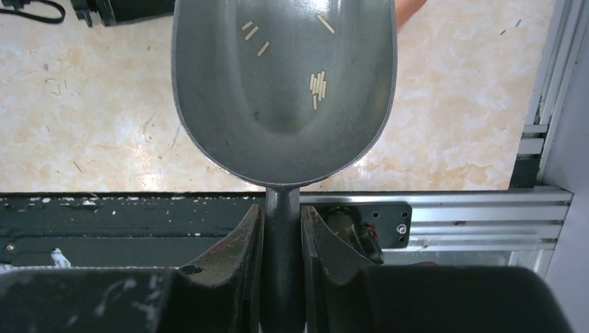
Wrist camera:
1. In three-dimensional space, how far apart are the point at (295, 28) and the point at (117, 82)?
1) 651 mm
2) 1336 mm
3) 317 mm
3
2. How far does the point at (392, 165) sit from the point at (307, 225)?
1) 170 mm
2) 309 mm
2
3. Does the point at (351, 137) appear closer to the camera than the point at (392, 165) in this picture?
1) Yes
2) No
1
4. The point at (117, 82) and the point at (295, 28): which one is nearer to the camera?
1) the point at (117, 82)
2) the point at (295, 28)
2
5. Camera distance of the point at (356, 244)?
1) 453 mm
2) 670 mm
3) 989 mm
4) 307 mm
4
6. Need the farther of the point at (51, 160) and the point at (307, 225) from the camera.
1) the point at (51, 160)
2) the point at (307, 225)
1
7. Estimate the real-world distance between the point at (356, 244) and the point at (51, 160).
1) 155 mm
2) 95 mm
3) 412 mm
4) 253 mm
3
